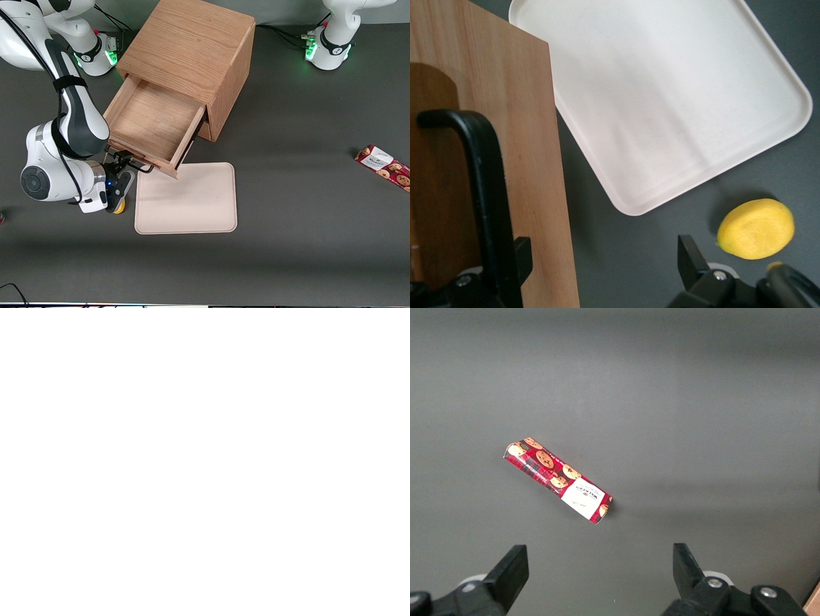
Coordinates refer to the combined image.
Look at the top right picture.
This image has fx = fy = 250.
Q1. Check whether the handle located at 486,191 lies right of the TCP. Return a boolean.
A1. False

